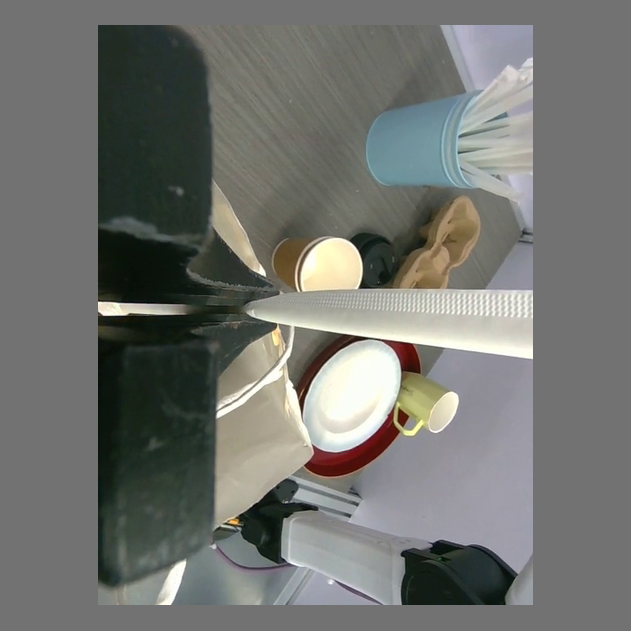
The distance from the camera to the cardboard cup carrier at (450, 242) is 25.2 in.
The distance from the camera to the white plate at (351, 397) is 24.6 in.
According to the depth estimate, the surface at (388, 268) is 21.9 in from the camera.
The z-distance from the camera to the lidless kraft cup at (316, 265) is 16.3 in.
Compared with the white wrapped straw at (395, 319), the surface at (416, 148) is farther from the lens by 14.2 in.
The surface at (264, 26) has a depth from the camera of 15.5 in.
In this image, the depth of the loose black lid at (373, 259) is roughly 21.1 in.
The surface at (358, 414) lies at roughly 25.3 in from the camera.
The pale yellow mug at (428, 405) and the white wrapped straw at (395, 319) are 23.2 in apart.
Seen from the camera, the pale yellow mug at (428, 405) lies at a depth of 24.5 in.
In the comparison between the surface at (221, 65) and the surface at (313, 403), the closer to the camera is the surface at (221, 65).
